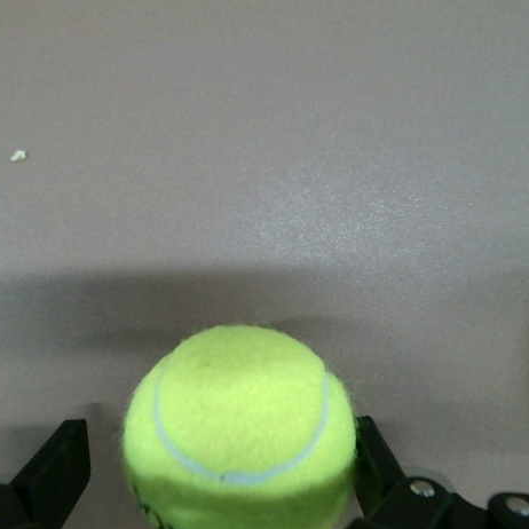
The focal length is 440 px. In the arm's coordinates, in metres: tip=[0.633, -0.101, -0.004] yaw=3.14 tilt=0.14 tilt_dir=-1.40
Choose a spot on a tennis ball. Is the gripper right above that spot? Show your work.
Tennis ball: pixel (239, 436)
Going straight down, the gripper lands at: (219, 428)
Offset right in the picture ≈ 0.010 m
Offset up in the picture ≈ 0.017 m
Picture right, in the arm's axes = (cos(yaw), sin(yaw)) = (cos(3.14), sin(3.14)) = (-1.000, 0.002)
Picture up, in the arm's axes = (-sin(yaw), cos(yaw)) = (-0.002, -1.000)
Move = offset right * picture right + offset up * picture up = 0.010 * (-1.000, 0.002) + 0.017 * (-0.002, -1.000) = (-0.010, -0.017) m
New position = tip + move = (0.633, -0.101) + (-0.010, -0.017) = (0.623, -0.118) m
Length of the move = sqrt((-0.010)^2 + (-0.017)^2) = 0.01972 m
Lined up (within 0.02 m)? 0.01972 < 0.02, so yes
